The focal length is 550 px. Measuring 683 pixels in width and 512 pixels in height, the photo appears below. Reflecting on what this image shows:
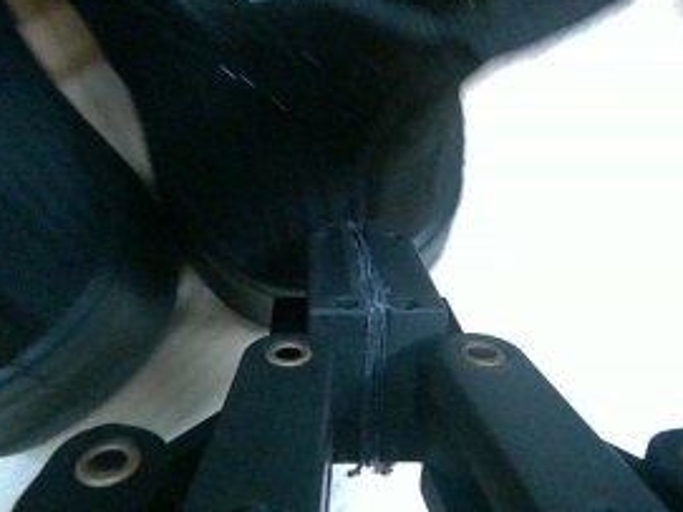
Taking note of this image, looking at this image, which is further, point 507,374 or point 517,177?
point 517,177

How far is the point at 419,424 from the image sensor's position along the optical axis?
0.09m

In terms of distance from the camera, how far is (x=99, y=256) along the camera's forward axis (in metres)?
0.12

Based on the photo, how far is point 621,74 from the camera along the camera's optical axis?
8.41 inches

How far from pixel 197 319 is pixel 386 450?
0.10 m

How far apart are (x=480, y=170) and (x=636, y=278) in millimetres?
62

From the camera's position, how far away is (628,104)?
210 millimetres

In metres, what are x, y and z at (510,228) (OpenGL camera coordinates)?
(0.056, 0.009, -0.188)

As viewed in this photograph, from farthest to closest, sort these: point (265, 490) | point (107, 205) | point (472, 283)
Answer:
point (472, 283) → point (107, 205) → point (265, 490)

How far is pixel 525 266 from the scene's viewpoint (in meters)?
0.18

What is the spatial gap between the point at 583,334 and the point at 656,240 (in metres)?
0.04

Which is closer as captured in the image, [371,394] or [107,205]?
[371,394]

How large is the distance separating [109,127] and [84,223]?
7.7 centimetres

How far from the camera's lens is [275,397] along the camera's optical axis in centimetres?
6.7

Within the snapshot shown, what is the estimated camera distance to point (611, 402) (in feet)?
0.57

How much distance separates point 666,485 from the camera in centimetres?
5.9

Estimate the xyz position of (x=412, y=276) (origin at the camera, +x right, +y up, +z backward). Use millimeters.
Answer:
(12, -3, -94)

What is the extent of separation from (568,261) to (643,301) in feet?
0.09

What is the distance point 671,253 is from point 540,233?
1.78 inches

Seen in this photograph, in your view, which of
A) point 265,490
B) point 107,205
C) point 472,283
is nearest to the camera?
point 265,490

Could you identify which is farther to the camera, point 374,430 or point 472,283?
point 472,283

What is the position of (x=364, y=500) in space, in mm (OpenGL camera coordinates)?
(6, -70, -157)

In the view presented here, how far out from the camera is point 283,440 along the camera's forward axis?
60 mm
